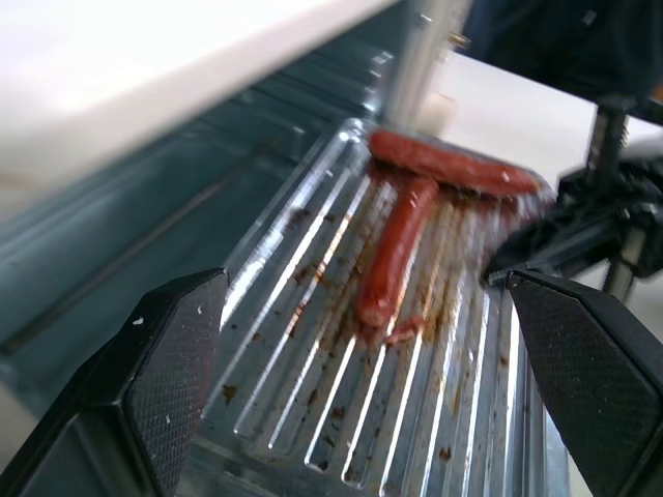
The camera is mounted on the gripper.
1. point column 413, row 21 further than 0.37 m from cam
no
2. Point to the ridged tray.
column 393, row 414
